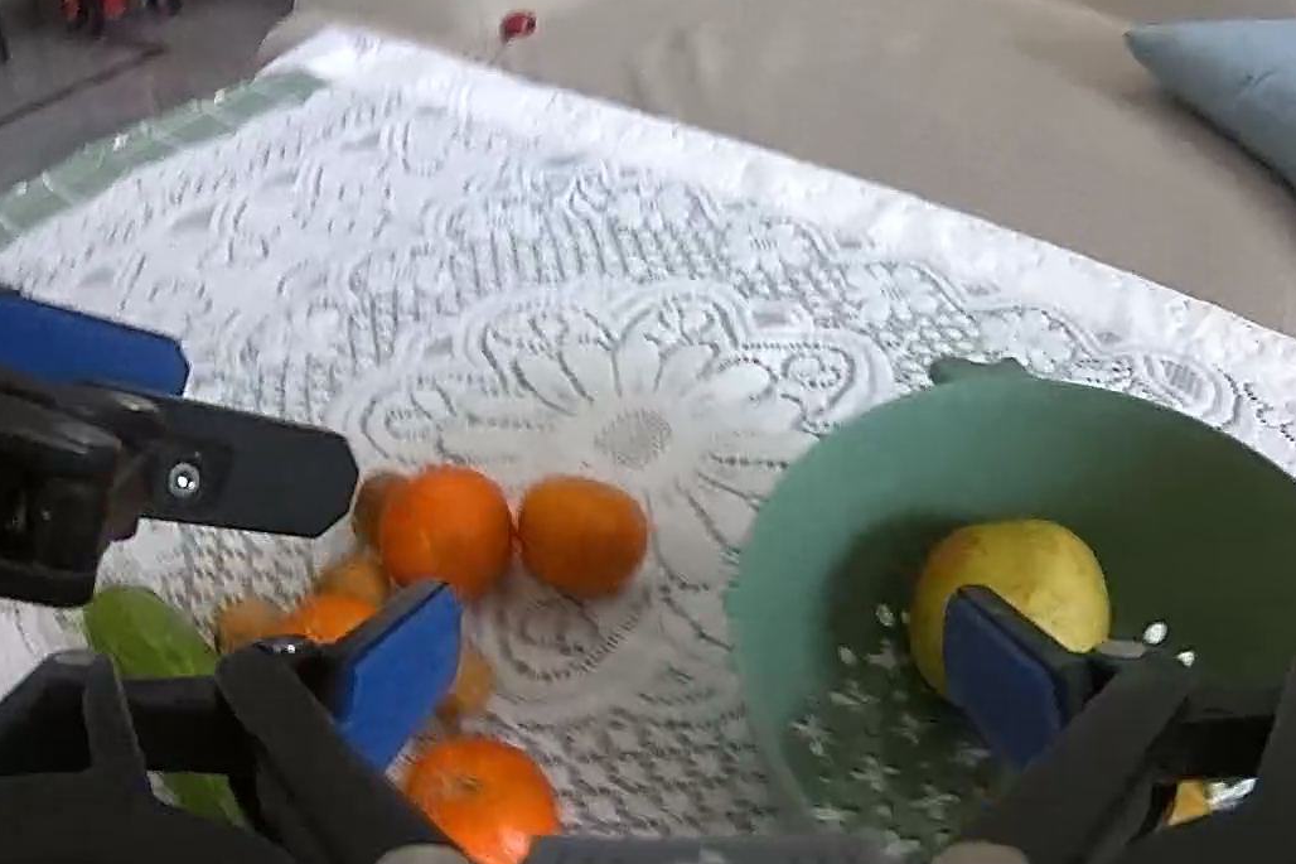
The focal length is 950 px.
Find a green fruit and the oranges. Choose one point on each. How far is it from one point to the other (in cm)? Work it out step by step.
Green fruit: pixel (153, 635), depth ~ 23.9 cm
Oranges: pixel (449, 527), depth ~ 28.9 cm
Gap across the image ~ 8.8 cm
Depth gap = 28.9 - 23.9 = 5.0 cm
Straight-line distance = sqrt(gap across the image**2 + depth gap**2) = sqrt(8.8**2 + 5.0**2) = 10.1 cm
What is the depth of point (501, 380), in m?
0.41
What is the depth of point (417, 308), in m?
0.45
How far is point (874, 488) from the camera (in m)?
0.28
